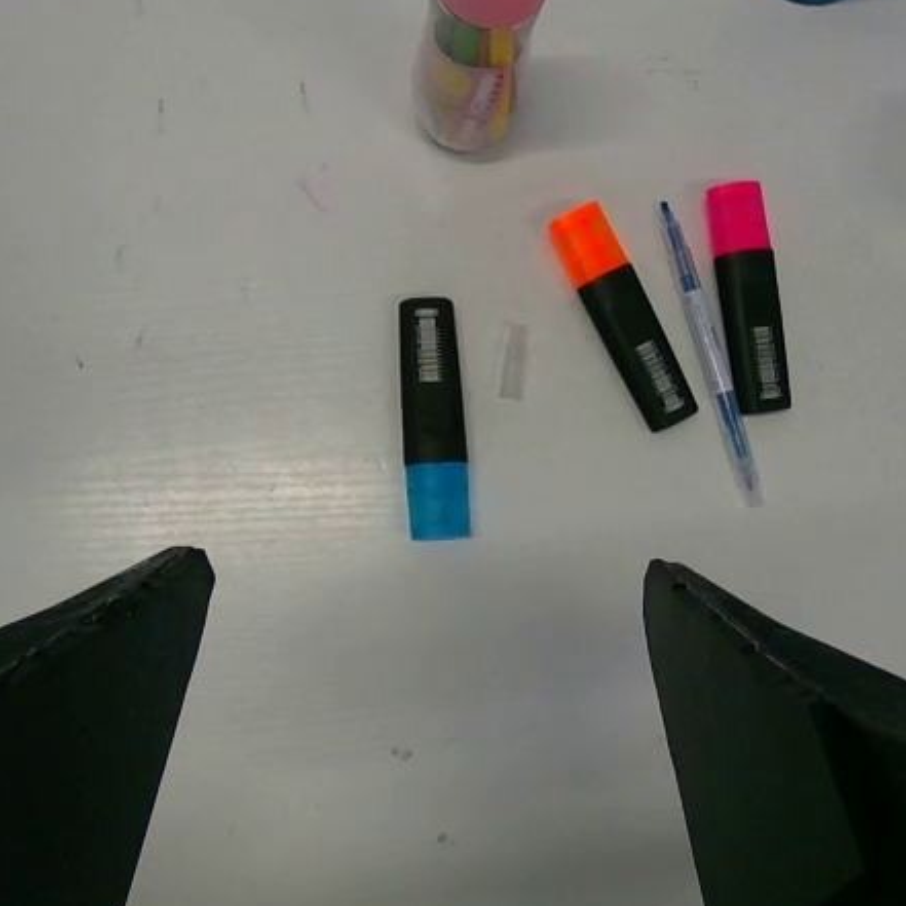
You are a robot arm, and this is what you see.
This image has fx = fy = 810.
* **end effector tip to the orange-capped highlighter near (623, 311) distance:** 23.6 cm
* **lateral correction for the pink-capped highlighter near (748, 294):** right
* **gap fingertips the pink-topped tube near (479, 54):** 22.8 cm
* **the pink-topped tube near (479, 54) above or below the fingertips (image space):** above
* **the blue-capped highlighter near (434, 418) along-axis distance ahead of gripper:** 15.7 cm
